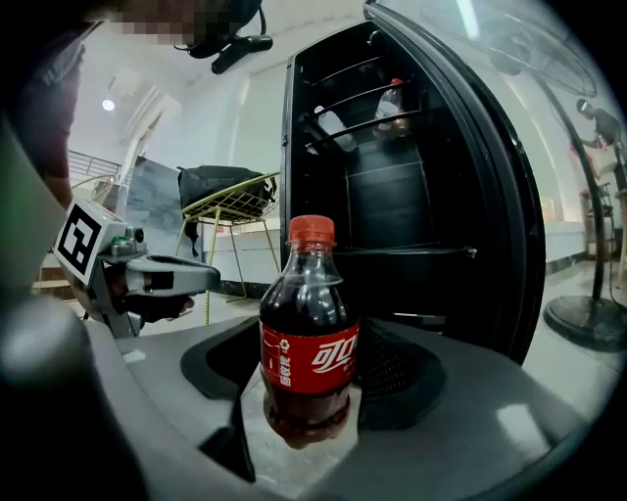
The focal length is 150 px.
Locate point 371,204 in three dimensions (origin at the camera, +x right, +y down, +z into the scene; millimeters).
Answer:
(227, -152, 508)

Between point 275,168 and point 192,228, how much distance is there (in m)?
0.746

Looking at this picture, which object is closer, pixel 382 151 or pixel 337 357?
pixel 337 357

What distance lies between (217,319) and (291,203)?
60.3 centimetres

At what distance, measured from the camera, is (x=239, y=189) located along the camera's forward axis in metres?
0.438

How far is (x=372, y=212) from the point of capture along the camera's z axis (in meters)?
0.507

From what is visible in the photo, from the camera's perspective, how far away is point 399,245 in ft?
1.511

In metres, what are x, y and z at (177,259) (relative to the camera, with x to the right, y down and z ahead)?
(-0.182, 0.020, 0.166)

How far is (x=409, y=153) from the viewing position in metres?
0.418

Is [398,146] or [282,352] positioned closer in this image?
[282,352]

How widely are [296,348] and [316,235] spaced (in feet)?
0.188

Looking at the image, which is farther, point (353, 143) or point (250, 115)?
point (250, 115)

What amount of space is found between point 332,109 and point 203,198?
51.8 cm

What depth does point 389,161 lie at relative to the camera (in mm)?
462

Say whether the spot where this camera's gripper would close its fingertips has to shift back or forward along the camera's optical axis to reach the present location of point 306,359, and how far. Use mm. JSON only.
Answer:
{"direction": "back", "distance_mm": 47}

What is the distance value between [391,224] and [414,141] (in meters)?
0.319

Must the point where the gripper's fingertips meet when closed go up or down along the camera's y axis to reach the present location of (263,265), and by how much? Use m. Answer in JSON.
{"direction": "down", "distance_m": 0.064}

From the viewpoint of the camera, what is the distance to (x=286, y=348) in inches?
2.40

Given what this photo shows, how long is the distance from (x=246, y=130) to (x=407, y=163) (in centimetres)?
151.4

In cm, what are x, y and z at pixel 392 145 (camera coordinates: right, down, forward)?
(30.8, -37.5, 44.9)

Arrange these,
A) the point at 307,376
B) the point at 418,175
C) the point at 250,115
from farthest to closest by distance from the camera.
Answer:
1. the point at 250,115
2. the point at 418,175
3. the point at 307,376

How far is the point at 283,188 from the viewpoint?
310mm

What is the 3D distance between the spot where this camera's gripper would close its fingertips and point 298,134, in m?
0.404

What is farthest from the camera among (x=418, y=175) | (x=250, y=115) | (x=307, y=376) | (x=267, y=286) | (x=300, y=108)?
(x=250, y=115)

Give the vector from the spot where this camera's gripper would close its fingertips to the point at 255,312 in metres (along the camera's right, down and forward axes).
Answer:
(-0.249, 0.263, 0.537)

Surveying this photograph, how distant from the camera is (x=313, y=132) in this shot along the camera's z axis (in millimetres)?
389

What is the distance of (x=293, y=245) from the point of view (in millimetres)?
83
